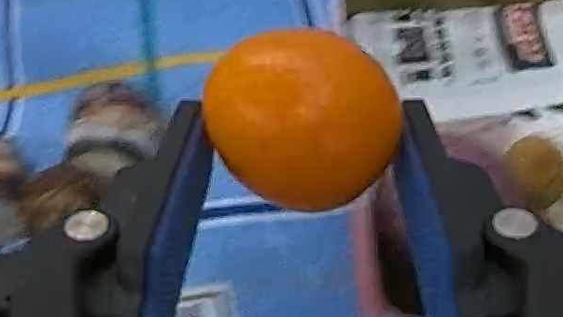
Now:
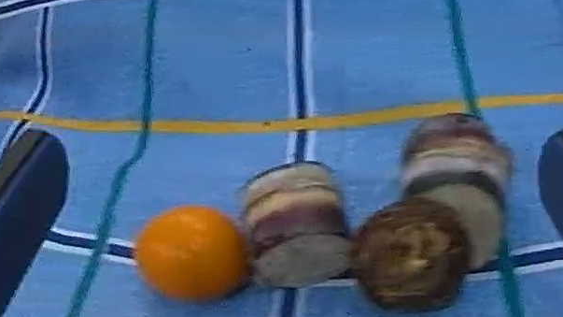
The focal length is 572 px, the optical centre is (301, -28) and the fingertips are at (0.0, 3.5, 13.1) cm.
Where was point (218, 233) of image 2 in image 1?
out of view
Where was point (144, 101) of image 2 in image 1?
out of view
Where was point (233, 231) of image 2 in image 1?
out of view
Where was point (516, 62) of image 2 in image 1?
[203, 19]
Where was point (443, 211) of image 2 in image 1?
[82, 177]
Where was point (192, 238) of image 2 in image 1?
out of view
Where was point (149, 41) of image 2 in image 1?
out of view
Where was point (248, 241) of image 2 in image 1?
out of view
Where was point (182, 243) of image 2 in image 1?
out of view
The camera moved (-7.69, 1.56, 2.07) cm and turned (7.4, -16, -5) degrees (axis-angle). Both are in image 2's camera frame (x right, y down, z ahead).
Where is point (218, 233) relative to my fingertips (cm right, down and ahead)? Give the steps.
Match in image 1: out of view, so can't triangulate
Depth ≈ 18.0 cm
Right of the camera ≈ -2.8 cm
Down from the camera ≈ 8.9 cm
From the fingertips = (right, down, depth) - fingertips = (-2.8, 8.9, 18.0) - (0.0, 3.5, 13.1) = (-2.8, 5.4, 4.9) cm
Would closing now pinch that exact spot? no
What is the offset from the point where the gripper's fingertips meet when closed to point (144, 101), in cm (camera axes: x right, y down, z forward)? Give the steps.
Match in image 1: out of view, so can't triangulate
Depth ≈ 27.9 cm
Right of the camera ≈ -8.0 cm
Down from the camera ≈ 6.6 cm
From the fingertips = (right, down, depth) - fingertips = (-8.0, 6.6, 27.9) - (0.0, 3.5, 13.1) = (-8.0, 3.1, 14.8) cm
Would closing now pinch that exact spot? no
